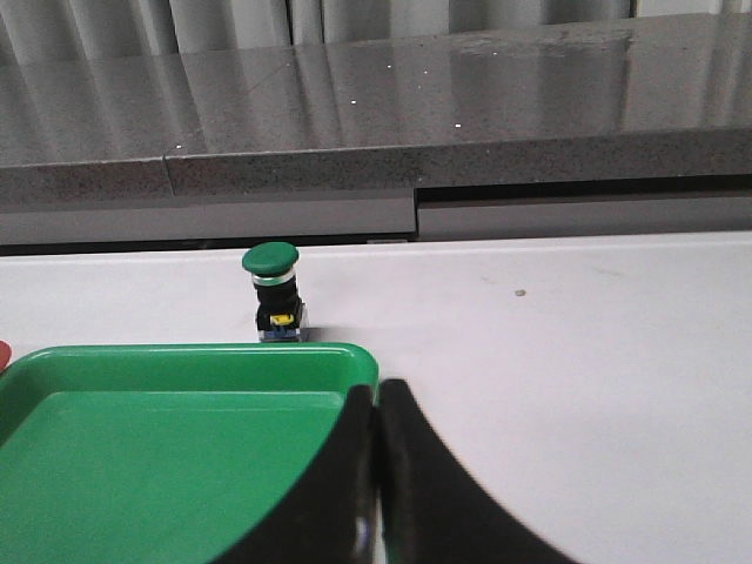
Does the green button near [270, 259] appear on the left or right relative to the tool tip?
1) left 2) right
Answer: 1
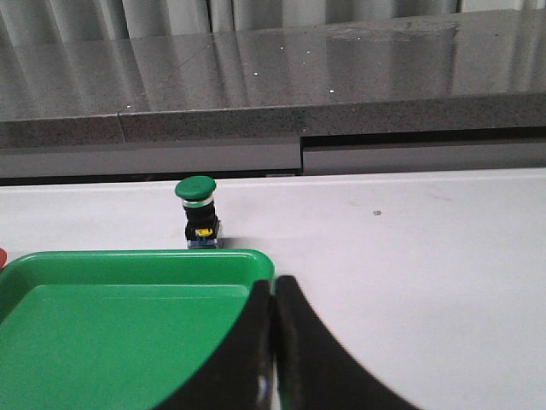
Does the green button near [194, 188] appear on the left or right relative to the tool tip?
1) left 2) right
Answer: 1
